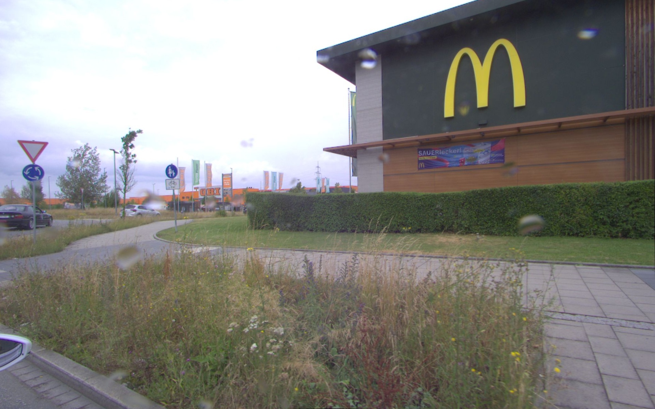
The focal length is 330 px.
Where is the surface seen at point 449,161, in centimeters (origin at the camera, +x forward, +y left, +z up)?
(1623, -589, 230)

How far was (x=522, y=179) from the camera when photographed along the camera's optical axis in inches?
576

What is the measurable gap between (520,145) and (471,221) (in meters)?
6.76

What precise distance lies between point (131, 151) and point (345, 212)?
17066 mm

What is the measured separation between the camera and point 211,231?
1538cm

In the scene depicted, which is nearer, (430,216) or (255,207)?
(430,216)

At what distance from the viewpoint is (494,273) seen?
563 centimetres

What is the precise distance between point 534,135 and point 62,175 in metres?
62.8

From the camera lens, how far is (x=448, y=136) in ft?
50.3

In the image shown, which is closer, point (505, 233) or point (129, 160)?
point (505, 233)

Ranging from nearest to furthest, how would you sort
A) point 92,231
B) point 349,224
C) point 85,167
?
point 349,224, point 92,231, point 85,167

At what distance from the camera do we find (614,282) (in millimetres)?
4736

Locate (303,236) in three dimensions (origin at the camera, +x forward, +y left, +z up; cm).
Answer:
(1224, 88, -89)

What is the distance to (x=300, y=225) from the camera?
547 inches

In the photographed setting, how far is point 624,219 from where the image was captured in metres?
8.22

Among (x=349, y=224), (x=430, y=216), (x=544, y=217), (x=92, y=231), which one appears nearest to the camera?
(x=544, y=217)

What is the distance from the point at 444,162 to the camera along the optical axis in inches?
646

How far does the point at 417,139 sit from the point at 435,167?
5.54 feet

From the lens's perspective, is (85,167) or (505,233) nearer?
(505,233)

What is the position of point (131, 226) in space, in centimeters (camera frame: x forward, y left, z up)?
(1966, 1152, -89)

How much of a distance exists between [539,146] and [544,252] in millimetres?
9160

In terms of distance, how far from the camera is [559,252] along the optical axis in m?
6.94

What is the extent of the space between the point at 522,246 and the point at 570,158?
27.3ft
